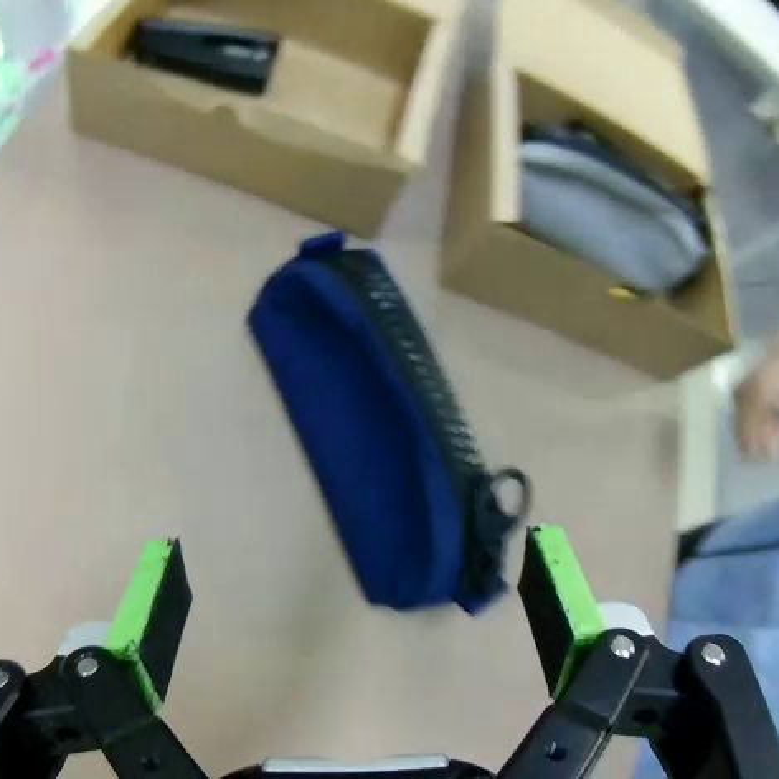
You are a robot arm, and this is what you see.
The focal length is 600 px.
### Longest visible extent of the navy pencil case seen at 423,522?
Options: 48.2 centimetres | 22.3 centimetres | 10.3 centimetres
22.3 centimetres

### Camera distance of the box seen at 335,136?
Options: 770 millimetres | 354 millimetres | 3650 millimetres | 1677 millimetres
354 millimetres

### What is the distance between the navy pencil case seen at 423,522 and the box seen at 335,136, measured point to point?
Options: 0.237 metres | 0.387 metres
0.237 metres

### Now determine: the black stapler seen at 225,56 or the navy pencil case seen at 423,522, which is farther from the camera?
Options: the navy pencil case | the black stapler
the black stapler

